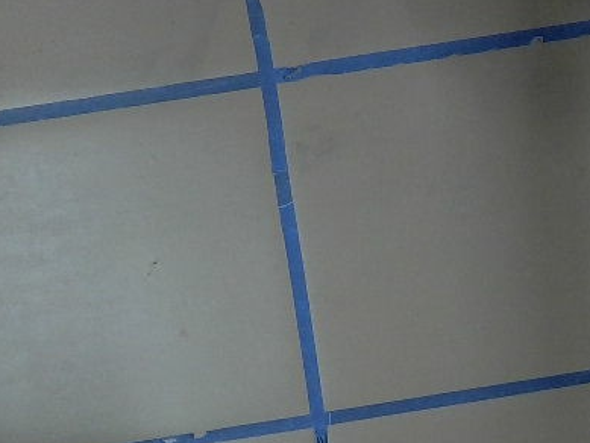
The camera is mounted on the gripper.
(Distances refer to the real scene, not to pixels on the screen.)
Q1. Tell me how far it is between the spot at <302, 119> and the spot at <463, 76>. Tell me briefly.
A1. Somewhere around 10.8 cm.

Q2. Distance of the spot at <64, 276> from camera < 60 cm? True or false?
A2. True.

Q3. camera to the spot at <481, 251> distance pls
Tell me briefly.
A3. Approximately 47.5 cm.

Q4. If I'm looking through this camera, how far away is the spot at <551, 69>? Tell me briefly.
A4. 45.4 cm or so.

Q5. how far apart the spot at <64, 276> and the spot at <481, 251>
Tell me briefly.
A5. I'd say 28.0 cm.

